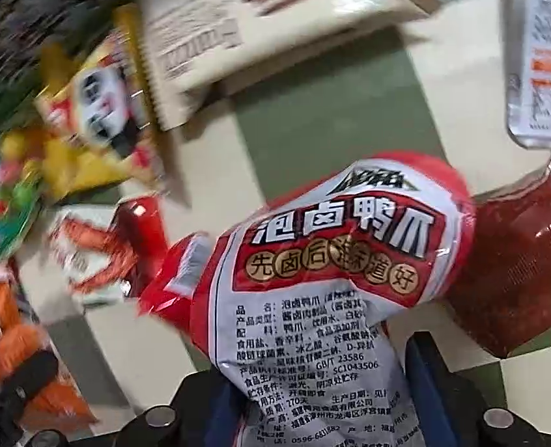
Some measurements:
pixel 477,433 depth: 0.06 metres
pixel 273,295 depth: 0.10 metres
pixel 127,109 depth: 0.17 metres
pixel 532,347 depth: 0.14 metres
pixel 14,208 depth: 0.23 metres
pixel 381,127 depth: 0.15 metres
